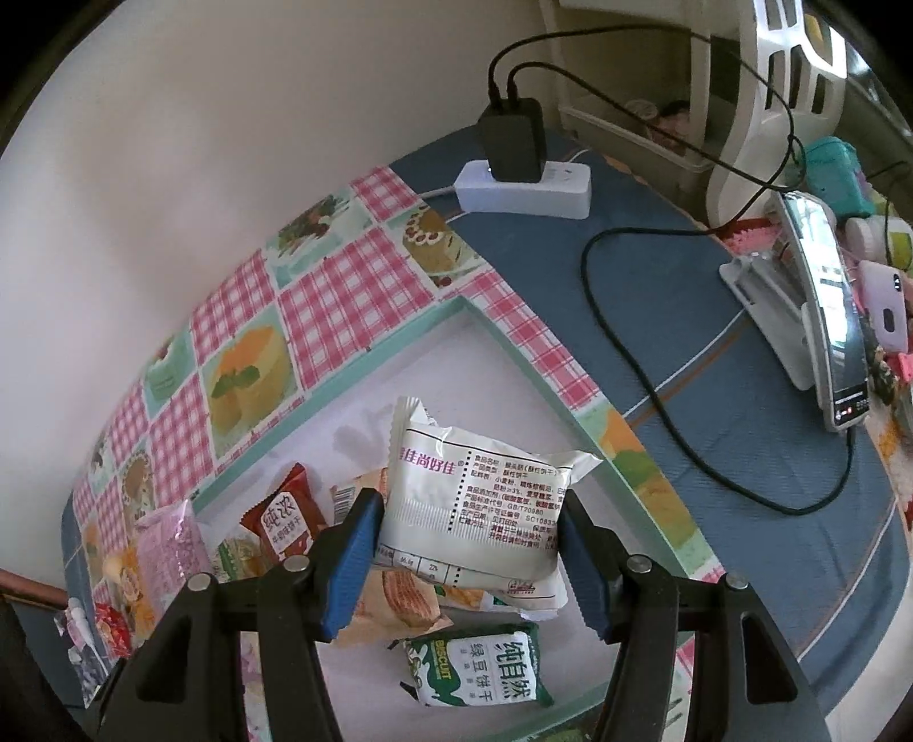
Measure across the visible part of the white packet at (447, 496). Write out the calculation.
True size ≈ 5.5 cm
Edge pixels: (387, 481), (557, 523)
Size in the image = √((557 - 387)² + (523 - 481)²) = 175 px
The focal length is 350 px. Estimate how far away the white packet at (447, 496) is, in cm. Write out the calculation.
Distance from the camera = focal length × true size / size in the image = 350 × 5.5 / 175 = 11.0 cm
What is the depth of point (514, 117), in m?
0.184
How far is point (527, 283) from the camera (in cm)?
24.0
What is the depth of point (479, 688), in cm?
13.0
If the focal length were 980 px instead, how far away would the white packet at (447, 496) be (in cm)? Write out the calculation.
Distance from the camera = focal length × true size / size in the image = 980 × 5.5 / 175 = 30.8 cm
